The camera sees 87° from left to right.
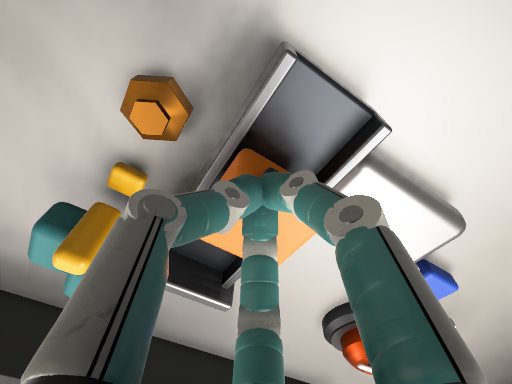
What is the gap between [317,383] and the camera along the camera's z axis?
714mm

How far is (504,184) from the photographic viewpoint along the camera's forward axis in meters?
0.315

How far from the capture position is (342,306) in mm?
477

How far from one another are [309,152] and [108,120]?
21.4 cm

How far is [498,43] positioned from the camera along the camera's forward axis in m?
0.229

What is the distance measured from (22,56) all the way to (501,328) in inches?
32.64

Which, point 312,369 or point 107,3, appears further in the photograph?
point 312,369

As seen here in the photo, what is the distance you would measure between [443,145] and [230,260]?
28.5cm

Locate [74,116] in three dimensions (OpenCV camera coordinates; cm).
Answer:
(-19.2, -8.0, 28.4)

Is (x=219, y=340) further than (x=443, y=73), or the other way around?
(x=219, y=340)

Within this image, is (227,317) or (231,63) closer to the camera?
(231,63)

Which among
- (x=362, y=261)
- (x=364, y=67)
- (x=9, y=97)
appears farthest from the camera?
(x=9, y=97)

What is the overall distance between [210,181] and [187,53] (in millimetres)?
118

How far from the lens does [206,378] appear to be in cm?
58.3

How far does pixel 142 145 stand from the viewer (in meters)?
0.302

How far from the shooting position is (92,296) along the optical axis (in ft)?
0.180

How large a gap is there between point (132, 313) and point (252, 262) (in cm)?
7.2

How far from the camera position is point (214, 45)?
238 mm

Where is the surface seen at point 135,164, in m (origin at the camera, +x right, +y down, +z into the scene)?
(-0.143, -0.033, 0.317)

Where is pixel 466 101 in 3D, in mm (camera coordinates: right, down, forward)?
(204, -88, 260)

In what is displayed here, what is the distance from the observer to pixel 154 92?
0.242 metres

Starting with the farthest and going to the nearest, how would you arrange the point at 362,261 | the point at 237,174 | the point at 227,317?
the point at 227,317 → the point at 237,174 → the point at 362,261

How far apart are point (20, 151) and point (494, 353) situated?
0.916 meters
